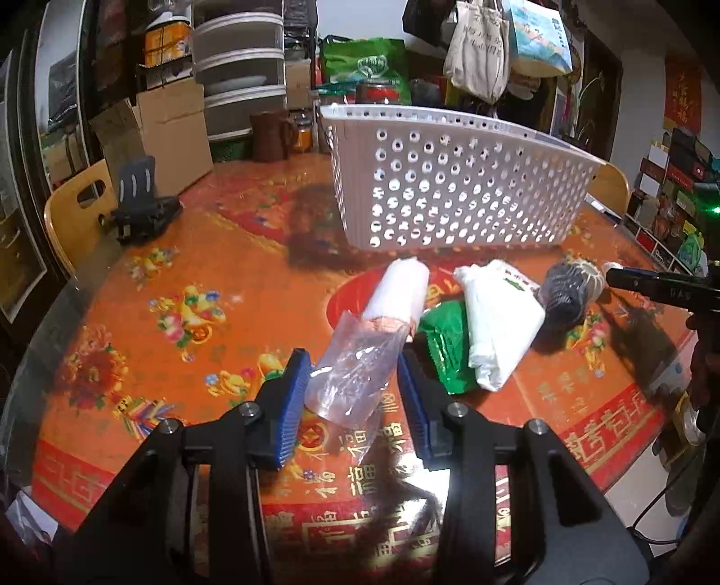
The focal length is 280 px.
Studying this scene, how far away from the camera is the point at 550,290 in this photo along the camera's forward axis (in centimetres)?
16.7

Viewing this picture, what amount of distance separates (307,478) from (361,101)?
0.784 meters

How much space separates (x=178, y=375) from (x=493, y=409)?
201 millimetres

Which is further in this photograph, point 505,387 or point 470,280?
point 470,280

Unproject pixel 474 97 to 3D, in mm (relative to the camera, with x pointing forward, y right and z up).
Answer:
(873, 504, 771)

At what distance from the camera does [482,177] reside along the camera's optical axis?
191 mm

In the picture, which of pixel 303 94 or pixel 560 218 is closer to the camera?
pixel 560 218

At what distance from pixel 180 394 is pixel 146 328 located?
0.079 meters

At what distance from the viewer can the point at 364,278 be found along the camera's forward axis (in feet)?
0.752

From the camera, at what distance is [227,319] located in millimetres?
191

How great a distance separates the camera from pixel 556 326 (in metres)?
0.155

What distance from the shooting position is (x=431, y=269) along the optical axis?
238 millimetres

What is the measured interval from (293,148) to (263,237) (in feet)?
1.211

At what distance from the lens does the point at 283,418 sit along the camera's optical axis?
0.072 meters

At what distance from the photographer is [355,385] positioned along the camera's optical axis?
0.113 meters

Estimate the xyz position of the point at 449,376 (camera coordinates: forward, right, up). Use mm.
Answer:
(142, 54, -52)

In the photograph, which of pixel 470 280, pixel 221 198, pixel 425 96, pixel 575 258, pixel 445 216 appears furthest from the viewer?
pixel 425 96

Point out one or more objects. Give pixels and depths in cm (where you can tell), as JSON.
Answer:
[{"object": "white roll", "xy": [400, 288], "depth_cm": 17.6}, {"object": "black stand", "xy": [140, 202], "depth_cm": 27.0}, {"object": "flat green foil packet", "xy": [445, 346], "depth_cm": 15.1}, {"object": "counter", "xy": [188, 270], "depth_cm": 23.7}, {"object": "folded white plastic bag", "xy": [499, 323], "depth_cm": 14.6}, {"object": "crinkly clear plastic bag", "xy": [351, 374]}]
